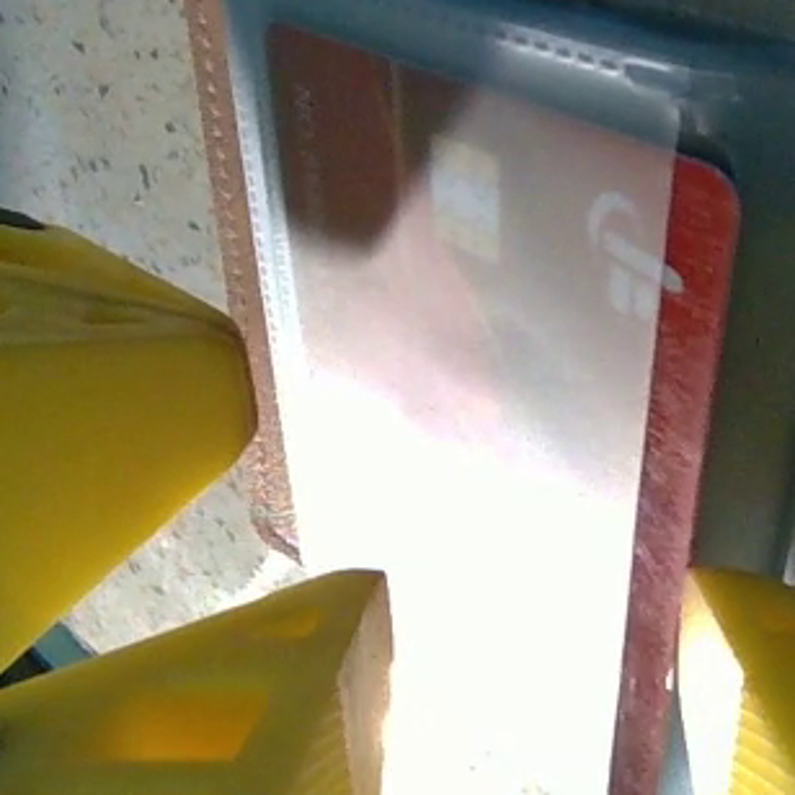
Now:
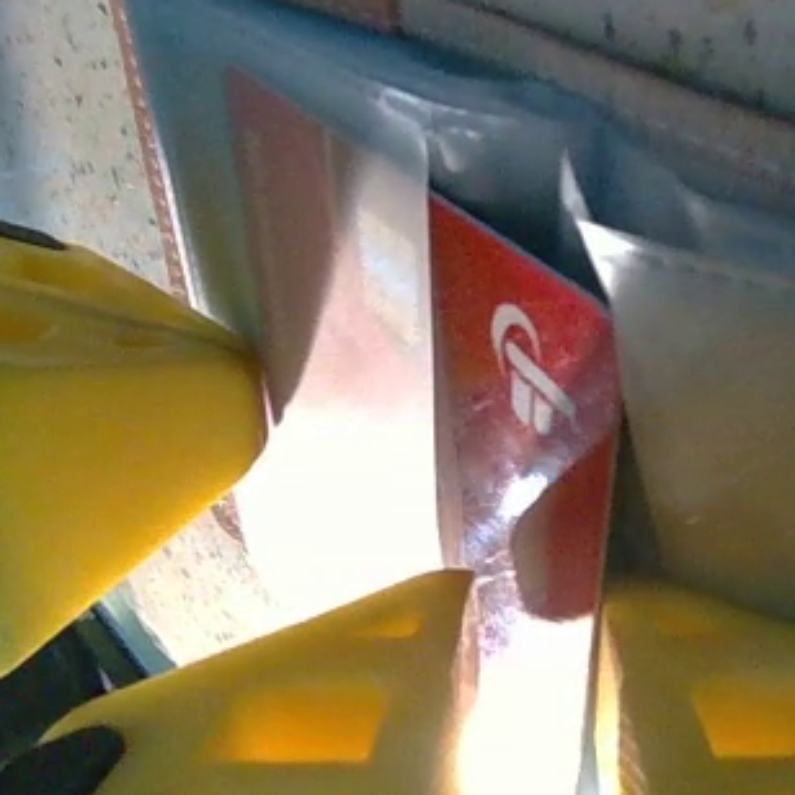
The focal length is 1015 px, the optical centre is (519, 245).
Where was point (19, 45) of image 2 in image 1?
[17, 25]
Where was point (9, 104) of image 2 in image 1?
out of view
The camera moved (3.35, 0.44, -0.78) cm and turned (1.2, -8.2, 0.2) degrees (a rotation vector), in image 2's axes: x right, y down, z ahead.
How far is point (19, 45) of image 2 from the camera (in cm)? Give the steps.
Same point in image 1: (17, 25)
Lens distortion: small
Corrected for the turn = (17, 25) rotated by (-1.2, 8.2, -0.2) degrees = (188, 60)
Shift in x = 188 − 19 = 169 px
Pixels from centre = 188 − 519 = -331 px
Depth = (focal length × move right − pixels from centre × move ahead) ÷ shift = (1015 × 3.35 − (-331) × (-0.78)) ÷ 169 = (3400.25 − 258.18) ÷ 169 = 3142.07 ÷ 169 = 18.6 cm
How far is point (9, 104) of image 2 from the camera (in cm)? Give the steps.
Same point in image 1: out of view, so can't triangulate
Depth by eye ≈ 20.6 cm
